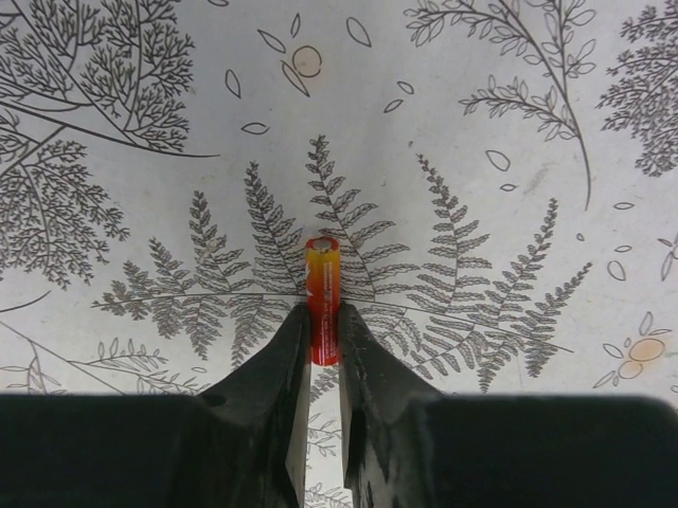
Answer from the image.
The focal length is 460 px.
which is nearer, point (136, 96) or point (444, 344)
point (136, 96)
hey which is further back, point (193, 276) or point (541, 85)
point (193, 276)
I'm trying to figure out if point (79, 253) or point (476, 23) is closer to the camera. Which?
point (476, 23)
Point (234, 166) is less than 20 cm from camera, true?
yep
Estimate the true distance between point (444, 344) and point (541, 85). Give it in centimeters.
~8.7 cm
